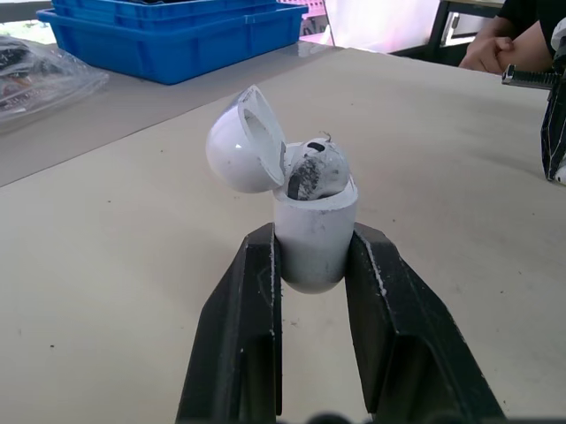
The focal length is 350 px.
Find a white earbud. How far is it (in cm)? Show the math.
Pixel: (319, 172)
Edge pixels: (288, 176), (346, 161)
Span in pixels = sqrt((346 - 288)^2 + (176 - 161)^2) = 60 px
True span: about 1.4 cm
Depth = focal length * true span / span in pixels = 350 * 1.4 / 60 = 8.2 cm
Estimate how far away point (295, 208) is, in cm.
7.5
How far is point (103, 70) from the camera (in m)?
0.444
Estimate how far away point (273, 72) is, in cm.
47.0
